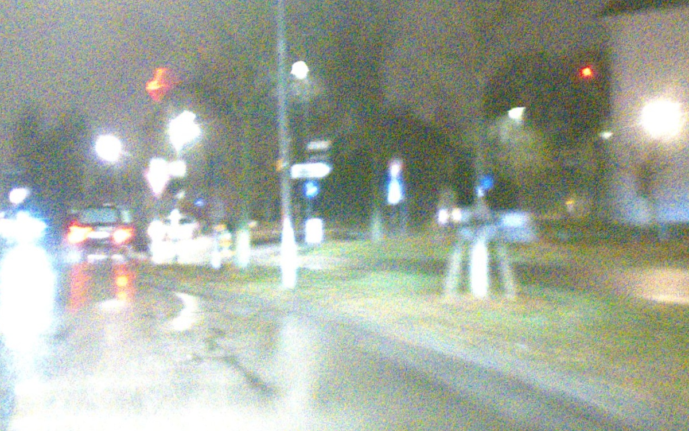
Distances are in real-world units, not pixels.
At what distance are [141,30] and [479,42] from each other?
1026 cm

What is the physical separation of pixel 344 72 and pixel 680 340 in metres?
12.6

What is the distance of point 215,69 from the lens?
22.7 meters

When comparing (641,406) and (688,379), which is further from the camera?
(688,379)

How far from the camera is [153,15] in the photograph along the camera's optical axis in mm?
20852

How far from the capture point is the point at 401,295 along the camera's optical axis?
15403mm

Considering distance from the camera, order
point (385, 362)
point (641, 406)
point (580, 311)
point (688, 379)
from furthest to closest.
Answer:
point (580, 311)
point (385, 362)
point (688, 379)
point (641, 406)

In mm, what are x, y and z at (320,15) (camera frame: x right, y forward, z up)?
(-545, 21416, 4429)

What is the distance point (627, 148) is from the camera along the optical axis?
2127 inches

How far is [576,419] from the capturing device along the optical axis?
6848mm

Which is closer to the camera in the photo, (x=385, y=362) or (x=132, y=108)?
(x=385, y=362)

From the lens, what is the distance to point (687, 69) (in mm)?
52337

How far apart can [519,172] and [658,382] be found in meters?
62.9

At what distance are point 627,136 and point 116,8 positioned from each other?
39.6m

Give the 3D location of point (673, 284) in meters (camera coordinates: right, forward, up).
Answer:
(5.68, 16.15, -1.14)

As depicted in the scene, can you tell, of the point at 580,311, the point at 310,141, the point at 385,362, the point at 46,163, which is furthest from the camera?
the point at 46,163

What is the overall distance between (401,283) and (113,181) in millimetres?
11994

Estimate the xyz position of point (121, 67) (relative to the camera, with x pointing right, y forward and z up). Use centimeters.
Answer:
(-569, 2353, 361)

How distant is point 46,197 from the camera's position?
5378 centimetres

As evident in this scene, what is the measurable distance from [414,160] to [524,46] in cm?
3321

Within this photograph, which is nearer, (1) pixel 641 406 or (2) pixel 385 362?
(1) pixel 641 406

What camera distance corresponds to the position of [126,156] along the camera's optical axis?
88.8 ft

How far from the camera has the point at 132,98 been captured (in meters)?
27.0
